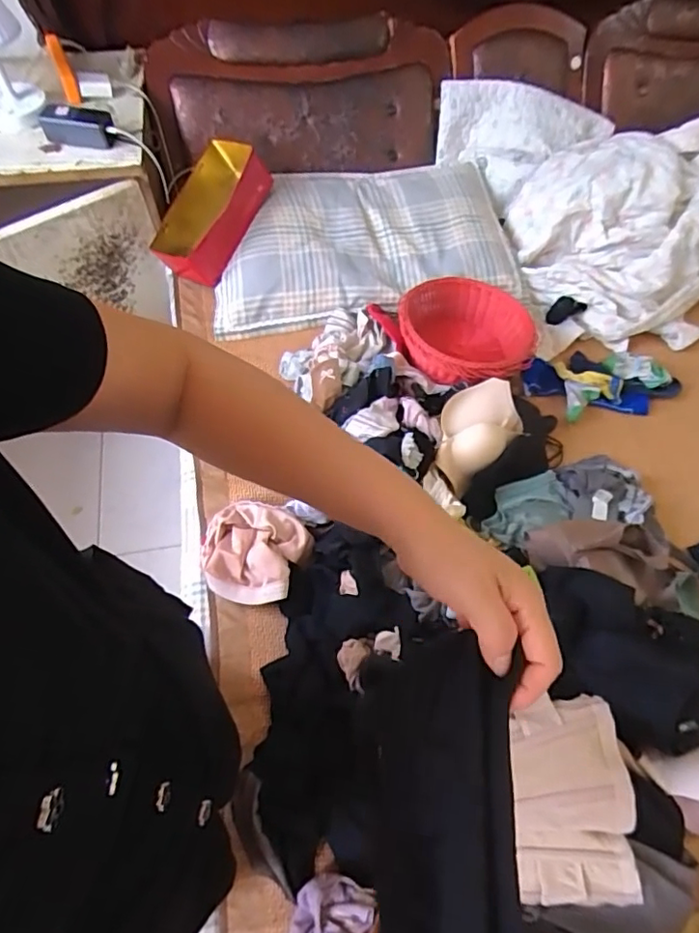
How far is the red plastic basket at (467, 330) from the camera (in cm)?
115.0
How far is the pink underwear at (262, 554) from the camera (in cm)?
90.2
